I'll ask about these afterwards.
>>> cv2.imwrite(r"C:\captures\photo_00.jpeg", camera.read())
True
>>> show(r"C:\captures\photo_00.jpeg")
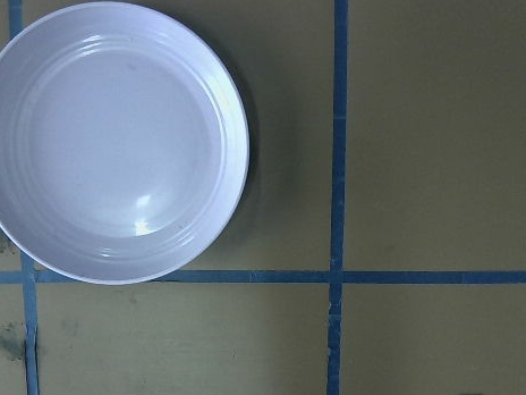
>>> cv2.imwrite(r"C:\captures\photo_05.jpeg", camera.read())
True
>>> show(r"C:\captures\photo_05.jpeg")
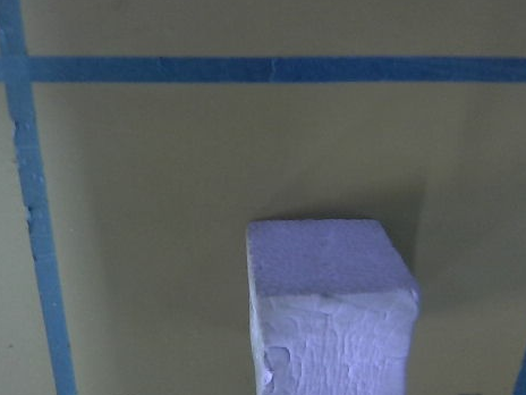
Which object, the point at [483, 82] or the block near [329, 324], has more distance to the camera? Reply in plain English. Comparing the point at [483, 82] with the block near [329, 324], the object at greater depth is the point at [483, 82].
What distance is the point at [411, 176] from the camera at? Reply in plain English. The point at [411, 176] has a depth from the camera of 230mm.
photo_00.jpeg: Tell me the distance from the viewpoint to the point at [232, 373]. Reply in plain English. The point at [232, 373] appears at a camera distance of 414mm.
